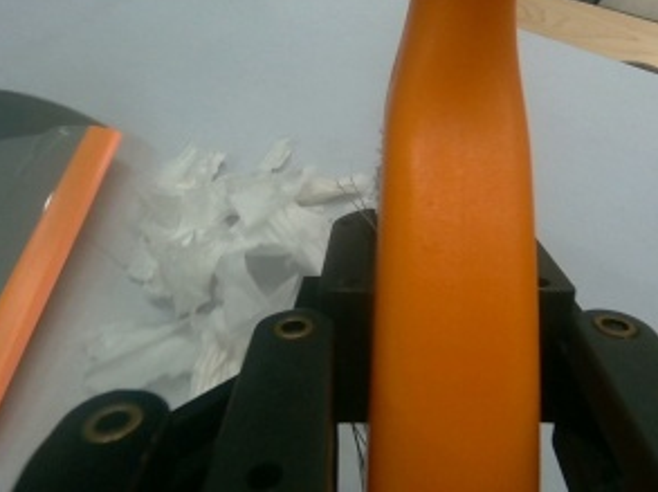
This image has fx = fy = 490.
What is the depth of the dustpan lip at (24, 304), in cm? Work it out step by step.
True span ≈ 1.8 cm
Edges: (3, 294), (41, 313)
Span in pixels = √((41 - 3)² + (313 - 294)²) = 42 px
Depth = focal length · true span / span in pixels = 490 · 1.8 / 42 = 21.0 cm
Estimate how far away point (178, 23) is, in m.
0.377
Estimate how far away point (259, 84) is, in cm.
32.8
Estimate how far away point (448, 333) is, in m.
0.068
